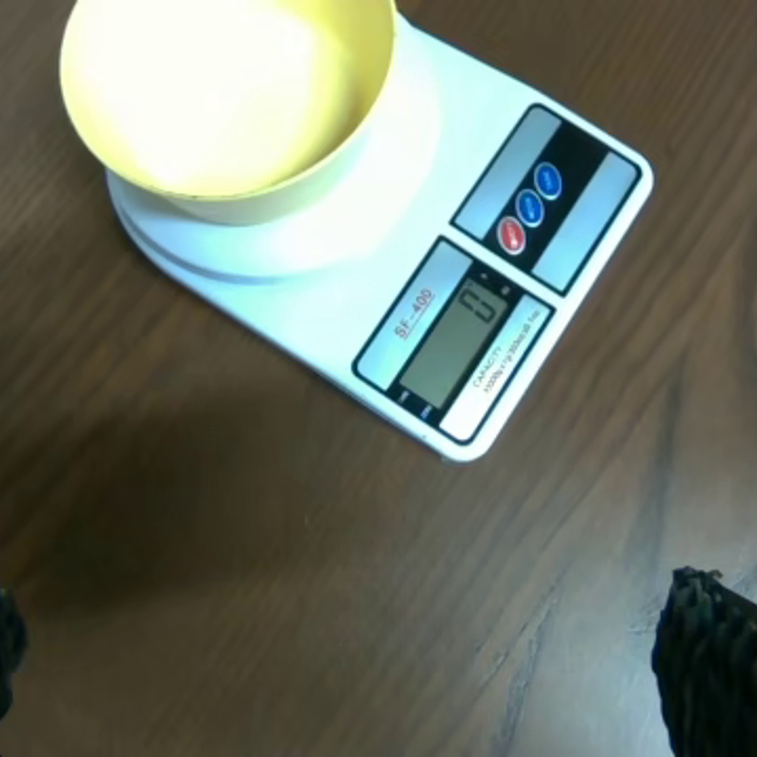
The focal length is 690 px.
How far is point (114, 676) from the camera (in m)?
0.267
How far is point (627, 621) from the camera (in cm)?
25.6
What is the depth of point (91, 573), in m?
0.278
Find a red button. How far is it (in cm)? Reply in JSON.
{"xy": [509, 230], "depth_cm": 27.8}
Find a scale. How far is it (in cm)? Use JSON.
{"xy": [415, 282], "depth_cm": 27.4}
